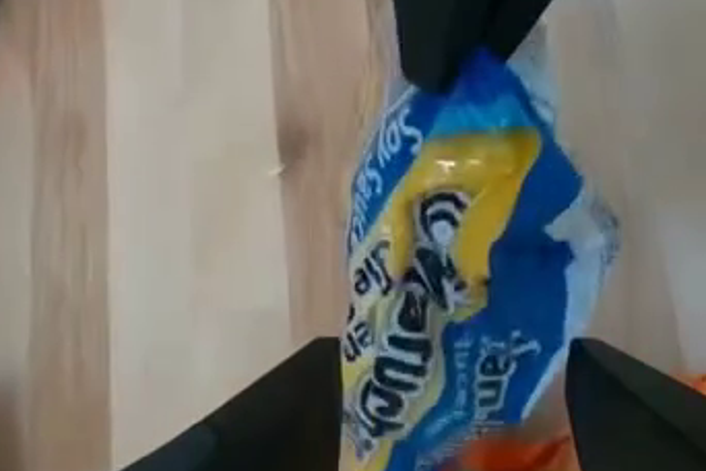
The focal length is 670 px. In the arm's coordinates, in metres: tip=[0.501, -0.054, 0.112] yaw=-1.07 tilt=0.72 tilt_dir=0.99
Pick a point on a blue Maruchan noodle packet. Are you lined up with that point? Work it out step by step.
Blue Maruchan noodle packet: at (455, 281)
Spot straight below the gripper: (482, 374)
Offset right in the picture: about -0.002 m
Offset up in the picture: about 0.016 m
Picture right, in the arm's axes = (cos(yaw), sin(yaw)) = (cos(-1.07), sin(-1.07)) = (0.480, -0.877)
Picture up, in the arm's axes = (-sin(yaw), cos(yaw)) = (0.877, 0.480)
Move = offset right * picture right + offset up * picture up = -0.002 * (0.480, -0.877) + 0.016 * (0.877, 0.480) = (0.013, 0.009) m
New position = tip + move = (0.501, -0.054) + (0.013, 0.009) = (0.514, -0.045) m
Length of the move = sqrt(0.013^2 + 0.009^2) = 0.016 m
Lined up (within 0.02 m)? 0.016 < 0.02, so yes
